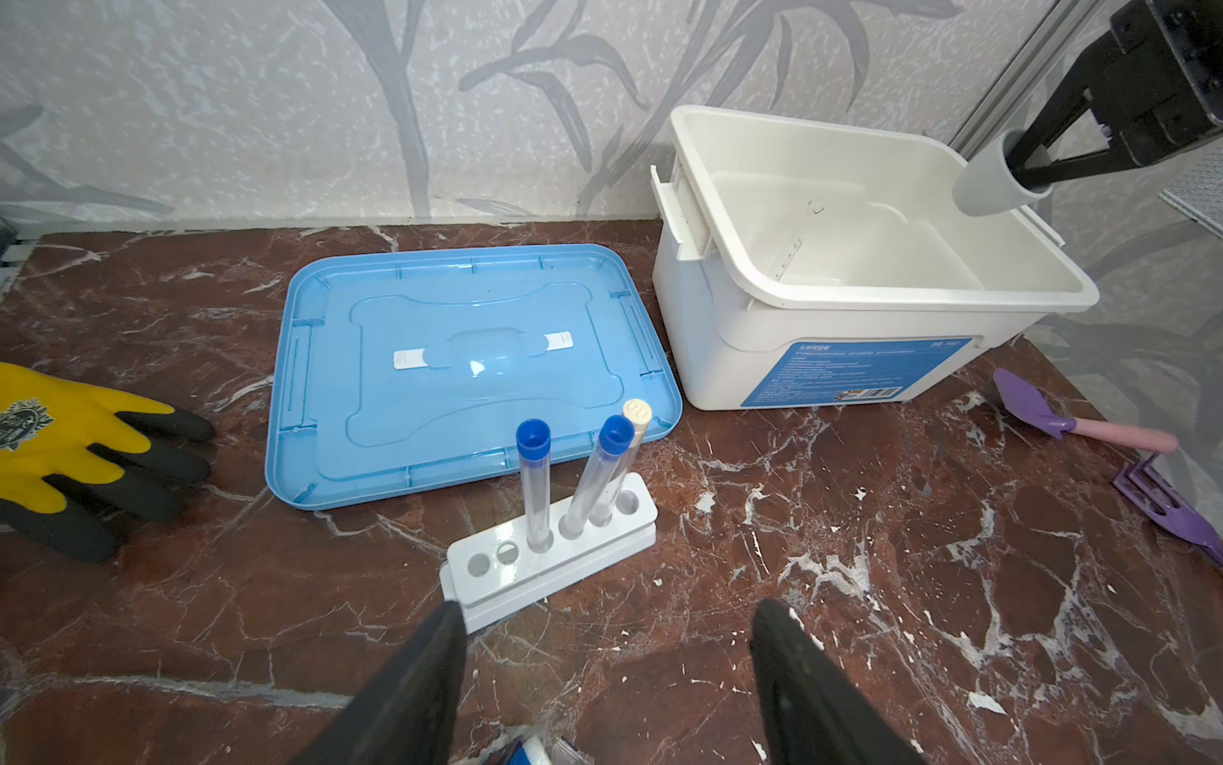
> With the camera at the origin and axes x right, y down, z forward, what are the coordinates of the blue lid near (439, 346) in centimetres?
-16.0, -3.0, 40.5
